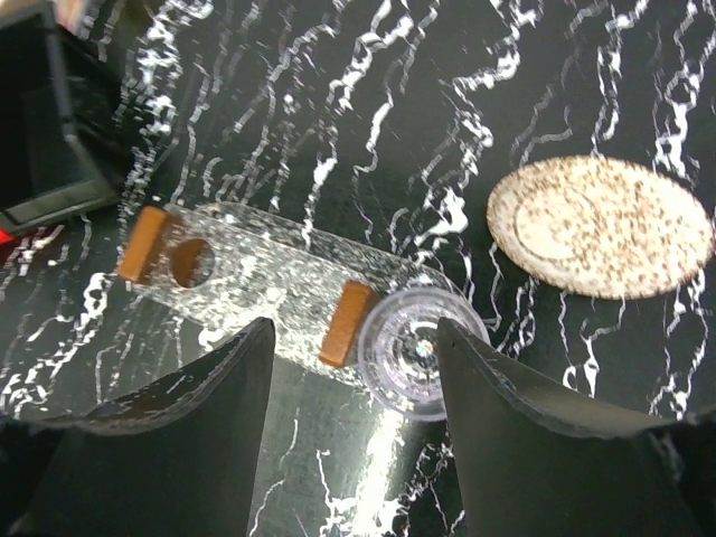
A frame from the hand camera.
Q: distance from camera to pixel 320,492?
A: Pixel 320,492 sits about 36.4 cm away.
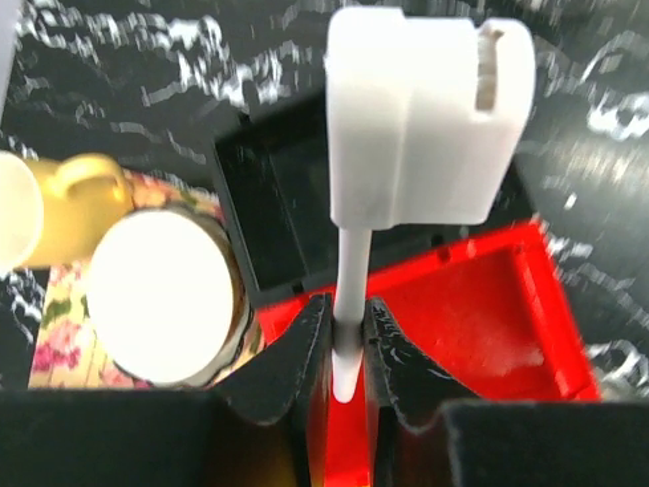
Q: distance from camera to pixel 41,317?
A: Pixel 41,317 sits about 49.5 cm away.
